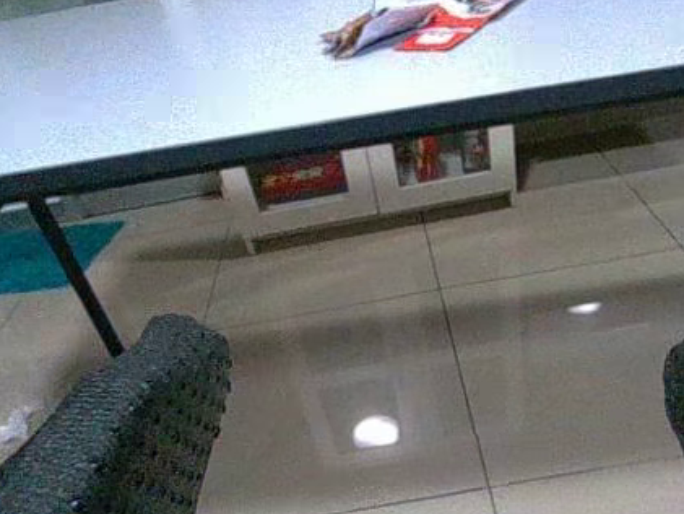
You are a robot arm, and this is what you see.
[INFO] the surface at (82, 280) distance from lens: 1.21 meters
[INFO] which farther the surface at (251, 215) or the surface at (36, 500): the surface at (251, 215)
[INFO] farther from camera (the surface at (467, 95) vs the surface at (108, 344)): the surface at (108, 344)
